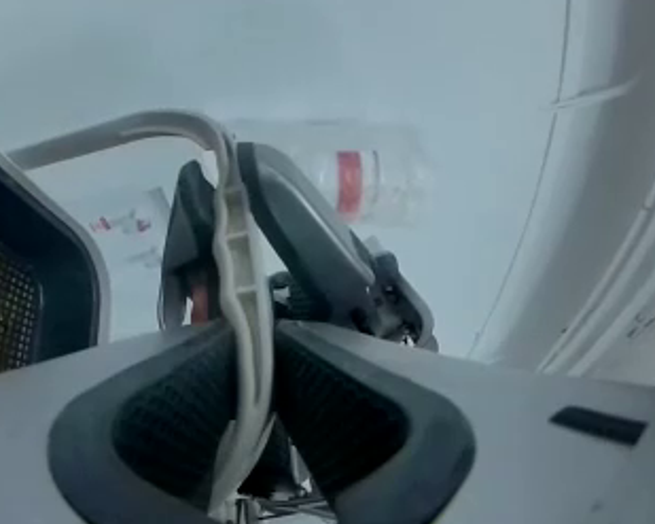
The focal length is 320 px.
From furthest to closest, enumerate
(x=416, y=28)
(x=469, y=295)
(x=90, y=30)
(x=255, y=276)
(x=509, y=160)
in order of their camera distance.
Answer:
(x=469, y=295) → (x=509, y=160) → (x=416, y=28) → (x=90, y=30) → (x=255, y=276)

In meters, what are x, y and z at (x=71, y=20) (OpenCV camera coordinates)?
(-0.482, -0.448, 0.365)

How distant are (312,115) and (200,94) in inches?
9.49

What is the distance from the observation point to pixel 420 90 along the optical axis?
0.64 m

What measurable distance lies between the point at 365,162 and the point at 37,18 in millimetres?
801

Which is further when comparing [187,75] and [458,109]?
[458,109]

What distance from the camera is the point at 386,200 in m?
0.82

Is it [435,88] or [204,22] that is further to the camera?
[435,88]

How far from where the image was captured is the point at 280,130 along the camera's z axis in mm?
645

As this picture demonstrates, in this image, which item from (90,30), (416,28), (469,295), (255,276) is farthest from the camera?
(469,295)

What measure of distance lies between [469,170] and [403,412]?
2.897 ft

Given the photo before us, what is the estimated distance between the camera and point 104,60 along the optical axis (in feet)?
1.44

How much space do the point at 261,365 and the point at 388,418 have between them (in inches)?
1.88

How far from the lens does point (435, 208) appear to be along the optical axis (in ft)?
3.01

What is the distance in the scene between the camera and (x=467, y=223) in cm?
98.5

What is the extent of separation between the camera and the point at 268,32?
482 mm

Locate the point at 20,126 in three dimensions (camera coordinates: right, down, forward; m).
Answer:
(-0.713, -0.280, 0.481)

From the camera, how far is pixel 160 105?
532 mm

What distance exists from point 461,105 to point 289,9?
453 mm

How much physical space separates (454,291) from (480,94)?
73.8 cm

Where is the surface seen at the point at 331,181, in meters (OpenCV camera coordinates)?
(0.014, -0.182, 0.726)

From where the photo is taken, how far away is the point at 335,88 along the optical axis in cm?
59.3
